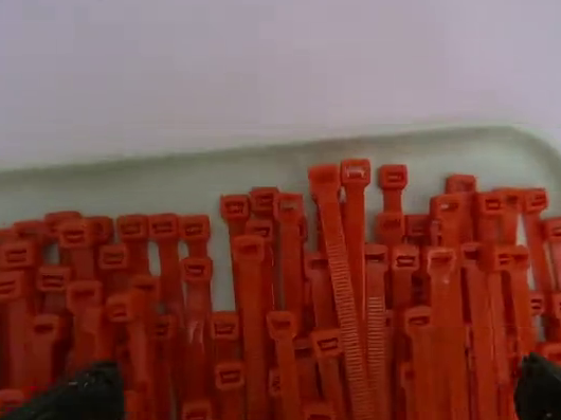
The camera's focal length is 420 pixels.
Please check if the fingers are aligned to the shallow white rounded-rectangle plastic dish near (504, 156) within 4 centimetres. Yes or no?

No

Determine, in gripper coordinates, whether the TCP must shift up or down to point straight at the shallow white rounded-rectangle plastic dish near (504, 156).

Up

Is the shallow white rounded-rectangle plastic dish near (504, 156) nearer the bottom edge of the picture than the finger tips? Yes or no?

No

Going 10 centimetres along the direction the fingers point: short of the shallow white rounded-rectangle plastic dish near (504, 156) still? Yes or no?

No

